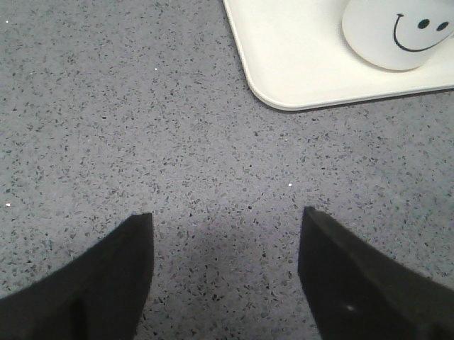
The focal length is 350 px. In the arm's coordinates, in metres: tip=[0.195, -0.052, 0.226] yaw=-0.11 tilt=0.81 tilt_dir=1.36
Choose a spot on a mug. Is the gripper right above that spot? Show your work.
Mug: pixel (396, 35)
Going straight down, the gripper lands at: (200, 286)
Offset right in the picture ≈ 0.137 m
Offset up in the picture ≈ 0.185 m
Picture right, in the arm's axes = (cos(yaw), sin(yaw)) = (cos(-0.11), sin(-0.11)) = (0.994, -0.110)
Picture up, in the arm's axes = (-sin(yaw), cos(yaw)) = (0.110, 0.994)
Move = offset right * picture right + offset up * picture up = 0.137 * (0.994, -0.110) + 0.185 * (0.110, 0.994) = (0.157, 0.169) m
Goal = tip + move = (0.195, -0.052) + (0.157, 0.169) = (0.352, 0.117) m
Length of the move = sqrt(0.157^2 + 0.169^2) = 0.231 m
Lined up (within 0.02 m)? 0.231 >= 0.02, so no
